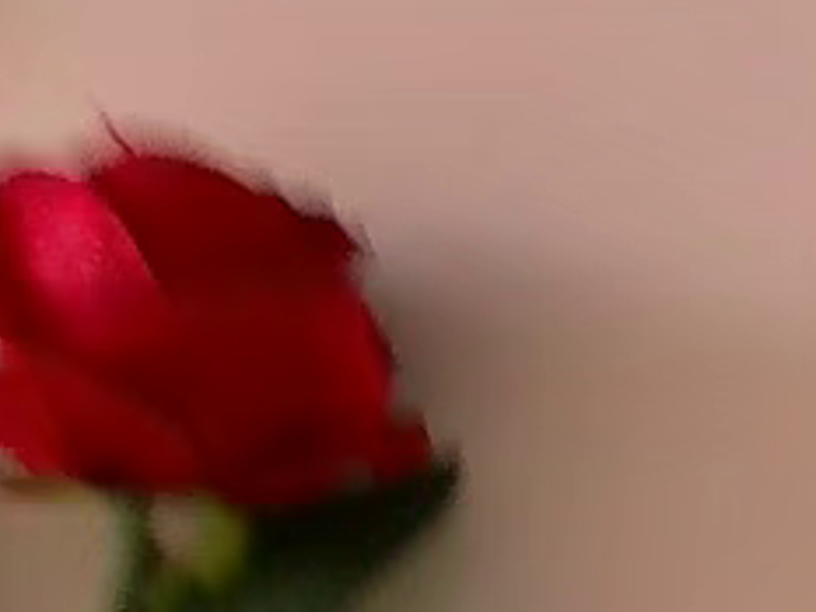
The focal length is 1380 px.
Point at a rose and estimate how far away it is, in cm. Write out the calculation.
Pixel: (173, 319)
Endpoints: (142, 493), (251, 183)
Size in the image = √((251 − 142)² + (493 − 183)²) = 329 px
Physical size ≈ 5.4 cm
Depth = focal length × physical size ÷ size in the image = 1380 × 5.4 ÷ 329 = 22.7 cm
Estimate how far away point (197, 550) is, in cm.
26.2
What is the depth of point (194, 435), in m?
0.225
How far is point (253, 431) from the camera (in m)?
0.231
